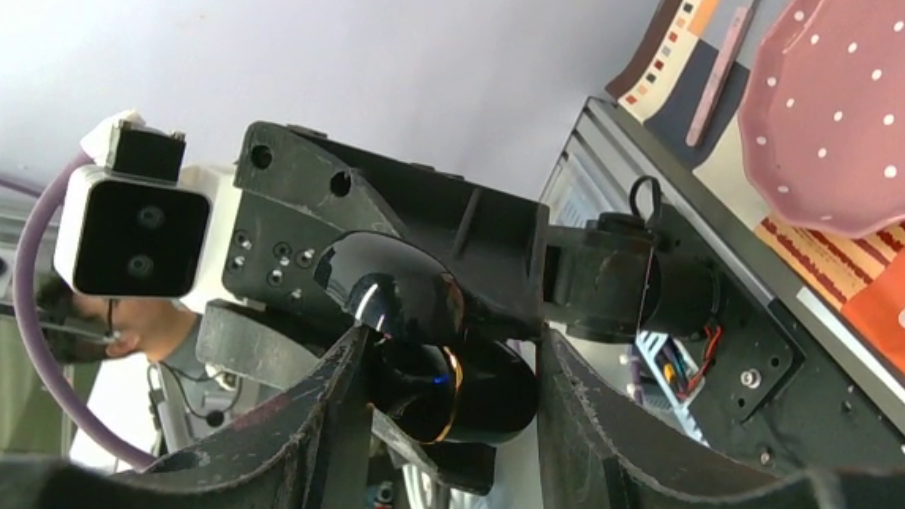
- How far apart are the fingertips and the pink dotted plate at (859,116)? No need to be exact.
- About 14 in.
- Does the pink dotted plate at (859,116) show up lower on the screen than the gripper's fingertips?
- No.
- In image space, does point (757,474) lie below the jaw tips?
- Yes.
